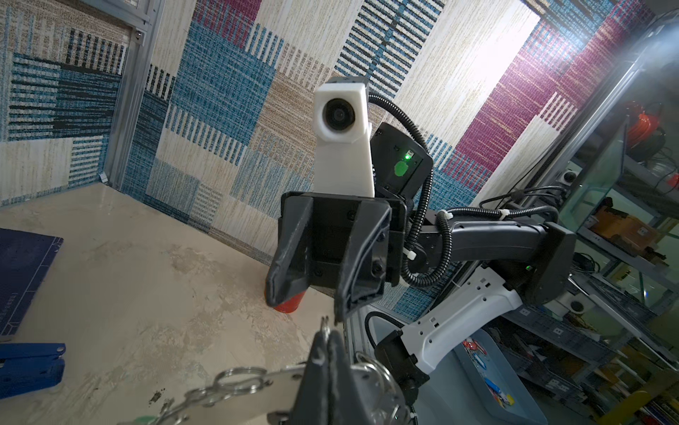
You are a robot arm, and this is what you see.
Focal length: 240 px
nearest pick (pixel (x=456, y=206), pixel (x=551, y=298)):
pixel (x=551, y=298)
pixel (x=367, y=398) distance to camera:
6.4 cm
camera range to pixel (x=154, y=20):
54.1 cm
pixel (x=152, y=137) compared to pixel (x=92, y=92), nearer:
pixel (x=92, y=92)
